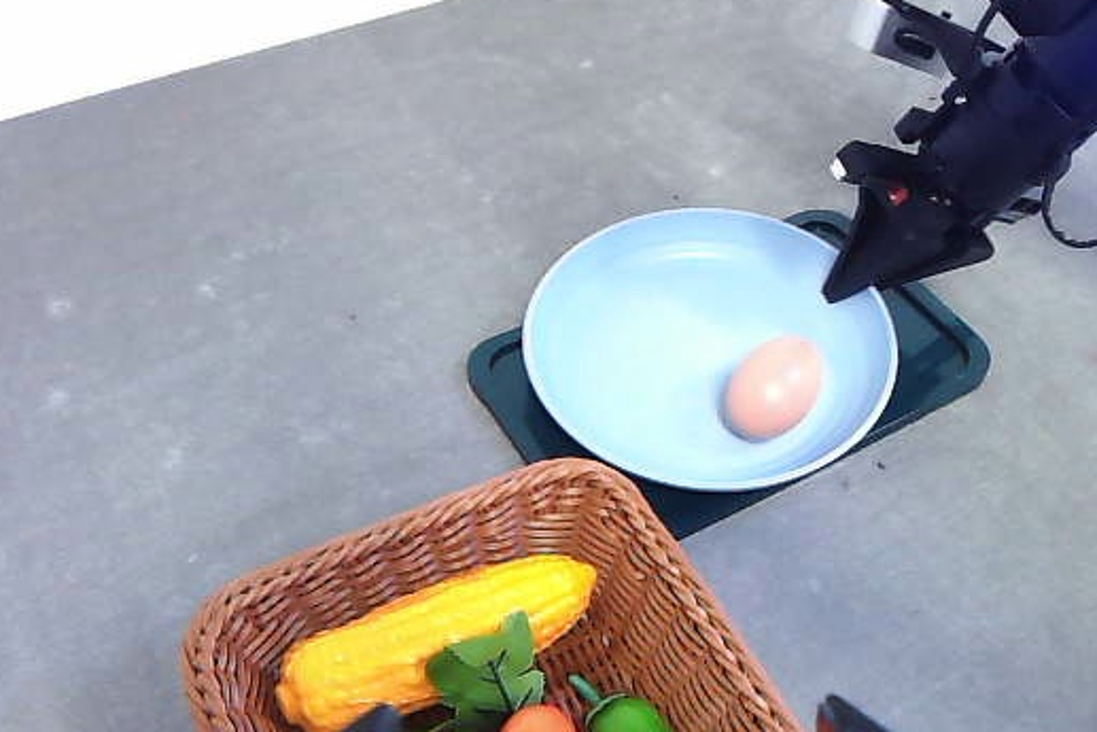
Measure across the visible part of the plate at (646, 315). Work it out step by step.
Real size ≈ 21.0 cm
Edge pixels: (523, 349), (896, 349)
Size in the image = 896 − 523 = 373 px
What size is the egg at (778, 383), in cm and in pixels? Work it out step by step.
Real size ≈ 6.8 cm
Edge pixels: (733, 429), (815, 347)
Size in the image = √((815 − 733)² + (429 − 347)²) = 116 px
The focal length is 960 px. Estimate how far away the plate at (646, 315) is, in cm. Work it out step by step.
Distance from the camera = focal length × real size ÷ size in the image = 960 × 21.0 ÷ 373 = 54.0 cm
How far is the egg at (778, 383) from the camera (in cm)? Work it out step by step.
Distance from the camera = focal length × real size ÷ size in the image = 960 × 6.8 ÷ 116 = 56.3 cm
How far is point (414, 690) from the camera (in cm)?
38.6
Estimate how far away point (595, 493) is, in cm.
43.7
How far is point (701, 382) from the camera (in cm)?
55.1
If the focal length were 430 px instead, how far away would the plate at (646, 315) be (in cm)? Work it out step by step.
Distance from the camera = focal length × real size ÷ size in the image = 430 × 21.0 ÷ 373 = 24.2 cm
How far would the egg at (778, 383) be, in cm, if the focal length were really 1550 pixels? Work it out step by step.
Distance from the camera = focal length × real size ÷ size in the image = 1550 × 6.8 ÷ 116 = 90.9 cm
